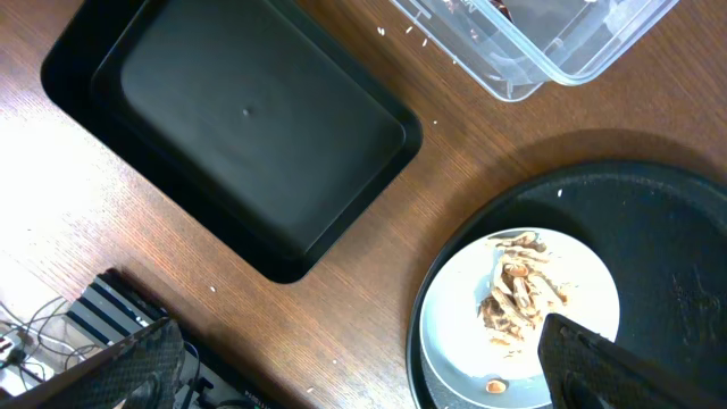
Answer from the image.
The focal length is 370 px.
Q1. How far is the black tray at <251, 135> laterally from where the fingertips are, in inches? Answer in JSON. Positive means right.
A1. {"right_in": -4.1}

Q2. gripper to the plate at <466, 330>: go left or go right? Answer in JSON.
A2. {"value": "right"}

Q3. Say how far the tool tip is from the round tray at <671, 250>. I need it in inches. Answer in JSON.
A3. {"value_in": 15.2}

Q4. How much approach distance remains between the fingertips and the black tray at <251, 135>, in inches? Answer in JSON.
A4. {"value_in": 10.2}

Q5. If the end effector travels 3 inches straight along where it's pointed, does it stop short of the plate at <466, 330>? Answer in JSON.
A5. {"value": true}

